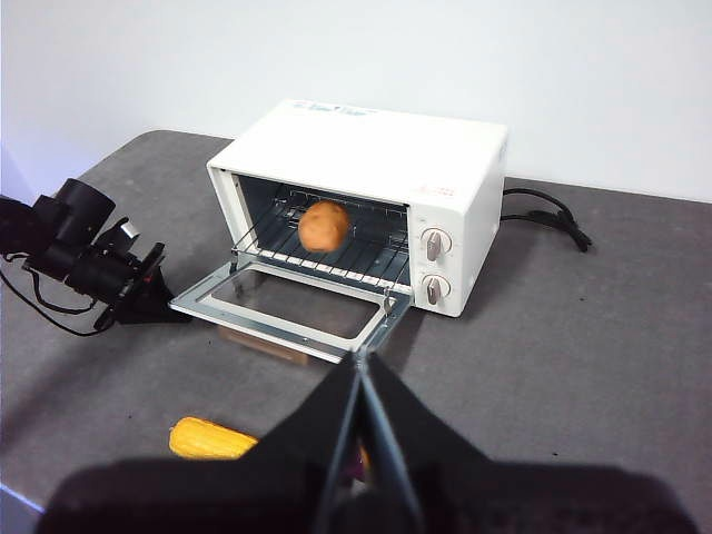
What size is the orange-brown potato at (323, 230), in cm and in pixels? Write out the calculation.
True size ≈ 7.1 cm
Edges: (323, 200), (323, 251)
Size in the image = 251 − 200 = 51 px
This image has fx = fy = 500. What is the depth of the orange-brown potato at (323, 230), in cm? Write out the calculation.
Depth = focal length × true size / size in the image = 500 × 7.1 / 51 = 69.6 cm
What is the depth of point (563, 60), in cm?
78.8
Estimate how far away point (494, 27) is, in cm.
79.4
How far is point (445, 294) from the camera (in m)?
0.647
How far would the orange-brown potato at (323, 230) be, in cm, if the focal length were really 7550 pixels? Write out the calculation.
Depth = focal length × true size / size in the image = 7550 × 7.1 / 51 = 1051.1 cm
